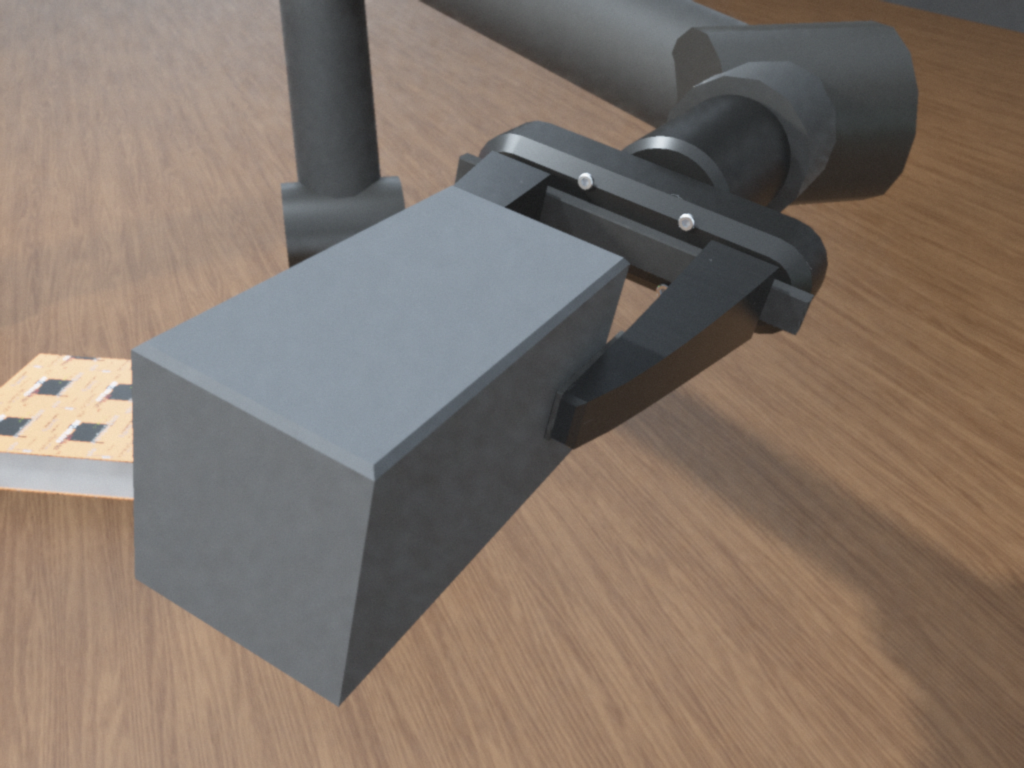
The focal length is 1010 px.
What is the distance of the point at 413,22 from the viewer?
236.0 cm

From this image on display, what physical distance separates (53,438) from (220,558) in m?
0.604

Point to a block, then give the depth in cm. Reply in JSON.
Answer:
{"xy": [359, 428], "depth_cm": 16.1}

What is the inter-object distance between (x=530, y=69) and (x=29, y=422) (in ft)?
4.602

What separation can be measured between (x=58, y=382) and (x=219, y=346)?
69.0 cm

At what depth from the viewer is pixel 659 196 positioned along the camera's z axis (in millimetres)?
303

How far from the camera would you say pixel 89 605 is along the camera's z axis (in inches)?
24.29

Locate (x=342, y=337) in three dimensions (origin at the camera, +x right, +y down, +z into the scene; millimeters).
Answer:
(-31, -8, 181)

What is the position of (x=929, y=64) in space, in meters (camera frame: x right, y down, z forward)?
(0.824, -0.631, 1.987)

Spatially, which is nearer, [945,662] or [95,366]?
[945,662]

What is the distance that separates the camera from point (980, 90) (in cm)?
179.9

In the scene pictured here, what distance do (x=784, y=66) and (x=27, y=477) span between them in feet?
1.917

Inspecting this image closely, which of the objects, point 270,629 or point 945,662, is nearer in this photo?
point 270,629

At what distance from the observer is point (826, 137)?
1.313ft

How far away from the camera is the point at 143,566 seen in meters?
0.195

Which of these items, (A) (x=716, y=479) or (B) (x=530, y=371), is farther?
(A) (x=716, y=479)

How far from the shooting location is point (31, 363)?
81.7cm

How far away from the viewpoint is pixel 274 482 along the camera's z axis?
16.5 cm
